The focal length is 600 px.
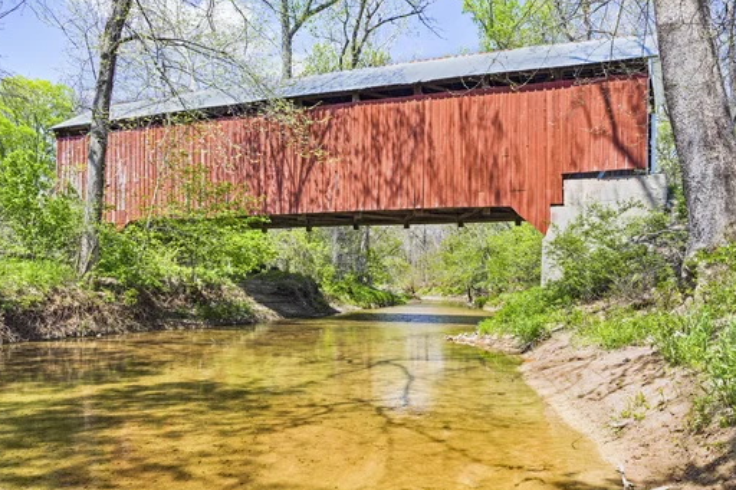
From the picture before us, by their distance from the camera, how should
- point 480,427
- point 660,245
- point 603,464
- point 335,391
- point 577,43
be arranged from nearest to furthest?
point 603,464 < point 480,427 < point 335,391 < point 660,245 < point 577,43

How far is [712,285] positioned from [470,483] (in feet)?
9.39

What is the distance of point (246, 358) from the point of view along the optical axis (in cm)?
842

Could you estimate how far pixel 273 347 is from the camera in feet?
32.7

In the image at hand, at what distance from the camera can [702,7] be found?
5993mm

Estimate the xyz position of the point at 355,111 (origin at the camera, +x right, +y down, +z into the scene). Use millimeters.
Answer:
(-283, -3136, 14125)

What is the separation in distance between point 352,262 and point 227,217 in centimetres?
1372

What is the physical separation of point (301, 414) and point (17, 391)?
289 cm

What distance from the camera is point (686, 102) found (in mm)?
6369

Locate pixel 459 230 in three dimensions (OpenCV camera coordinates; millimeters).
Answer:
(4950, -780, 32540)

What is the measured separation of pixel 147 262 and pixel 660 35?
10574mm

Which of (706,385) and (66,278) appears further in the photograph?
(66,278)

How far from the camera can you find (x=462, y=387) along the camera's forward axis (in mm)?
6098

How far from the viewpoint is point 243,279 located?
1852 cm

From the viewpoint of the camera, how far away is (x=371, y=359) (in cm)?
823

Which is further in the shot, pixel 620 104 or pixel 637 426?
pixel 620 104

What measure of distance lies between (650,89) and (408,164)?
17.0ft

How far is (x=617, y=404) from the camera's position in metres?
4.63

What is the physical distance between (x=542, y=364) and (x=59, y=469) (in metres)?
5.25

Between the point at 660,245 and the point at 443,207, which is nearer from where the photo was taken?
the point at 660,245

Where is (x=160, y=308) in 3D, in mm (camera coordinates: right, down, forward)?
(-4536, 1381, 13375)

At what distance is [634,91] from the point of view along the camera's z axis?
11.5 metres

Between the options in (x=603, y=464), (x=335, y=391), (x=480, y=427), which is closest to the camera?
(x=603, y=464)
